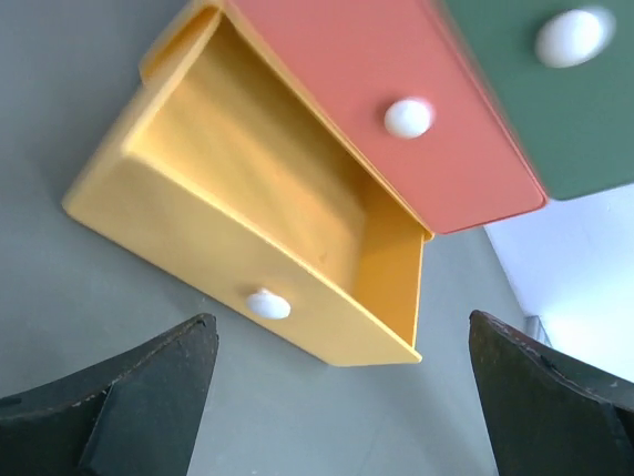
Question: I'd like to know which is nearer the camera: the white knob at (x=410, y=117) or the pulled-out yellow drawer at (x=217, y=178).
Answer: white knob

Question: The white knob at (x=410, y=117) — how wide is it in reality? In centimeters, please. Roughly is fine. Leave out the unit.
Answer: 2

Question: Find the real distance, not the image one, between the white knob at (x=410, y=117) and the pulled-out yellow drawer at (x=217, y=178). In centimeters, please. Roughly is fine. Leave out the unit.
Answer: 12

